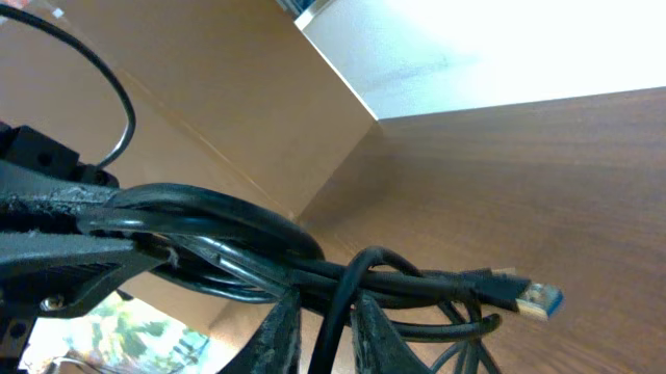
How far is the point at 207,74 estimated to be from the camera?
2.827ft

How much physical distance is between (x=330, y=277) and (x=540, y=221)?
1.476 ft

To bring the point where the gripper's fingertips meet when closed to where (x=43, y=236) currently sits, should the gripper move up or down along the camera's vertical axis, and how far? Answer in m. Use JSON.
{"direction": "up", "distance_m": 0.019}

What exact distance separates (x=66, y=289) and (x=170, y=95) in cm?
80.0

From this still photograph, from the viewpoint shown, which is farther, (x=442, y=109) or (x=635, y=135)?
(x=442, y=109)

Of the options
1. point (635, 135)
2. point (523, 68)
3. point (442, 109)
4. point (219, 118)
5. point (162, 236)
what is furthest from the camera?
point (219, 118)

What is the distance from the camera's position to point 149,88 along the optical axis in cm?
80.5

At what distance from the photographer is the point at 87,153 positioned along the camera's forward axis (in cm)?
76.5

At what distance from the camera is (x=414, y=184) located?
2.343 feet

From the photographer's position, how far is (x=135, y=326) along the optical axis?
2383mm

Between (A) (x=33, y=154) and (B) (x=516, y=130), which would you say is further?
(B) (x=516, y=130)

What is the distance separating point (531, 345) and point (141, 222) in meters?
0.416

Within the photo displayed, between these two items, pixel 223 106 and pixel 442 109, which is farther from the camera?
pixel 223 106

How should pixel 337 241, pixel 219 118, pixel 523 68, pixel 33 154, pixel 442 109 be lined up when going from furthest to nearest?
pixel 219 118
pixel 442 109
pixel 337 241
pixel 523 68
pixel 33 154

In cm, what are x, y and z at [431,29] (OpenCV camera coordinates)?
(19.4, -30.1, 64.7)

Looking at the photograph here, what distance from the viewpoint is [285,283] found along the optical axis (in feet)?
0.332

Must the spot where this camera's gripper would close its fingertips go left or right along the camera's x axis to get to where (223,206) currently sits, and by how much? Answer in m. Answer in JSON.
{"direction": "left", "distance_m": 0.027}

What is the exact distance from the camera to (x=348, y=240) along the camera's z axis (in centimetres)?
74.8

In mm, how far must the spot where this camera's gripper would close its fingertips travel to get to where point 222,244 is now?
35

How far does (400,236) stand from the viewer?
63.4cm

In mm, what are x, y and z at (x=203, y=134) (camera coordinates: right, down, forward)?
(-329, -132, 874)

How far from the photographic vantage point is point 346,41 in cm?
85.9

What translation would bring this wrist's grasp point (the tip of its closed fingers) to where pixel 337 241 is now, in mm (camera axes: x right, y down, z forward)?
(17, 93, 677)

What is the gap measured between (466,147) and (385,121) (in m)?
0.404

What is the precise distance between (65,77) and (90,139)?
0.139 meters

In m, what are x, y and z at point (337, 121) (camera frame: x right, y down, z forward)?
(0.023, -0.199, 1.043)

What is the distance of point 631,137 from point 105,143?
0.979 meters
